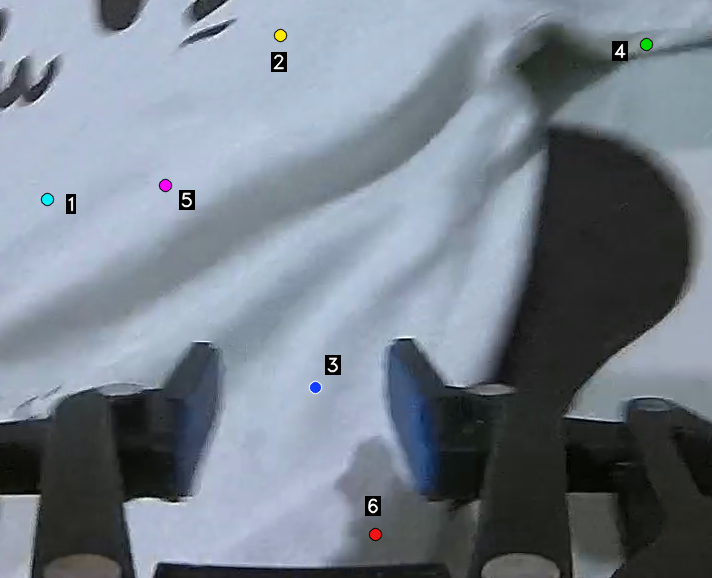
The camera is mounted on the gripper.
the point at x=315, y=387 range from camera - 9 inches
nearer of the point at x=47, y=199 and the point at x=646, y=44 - the point at x=646, y=44
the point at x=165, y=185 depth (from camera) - 11 inches
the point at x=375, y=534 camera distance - 7 inches
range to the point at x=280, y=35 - 11 inches
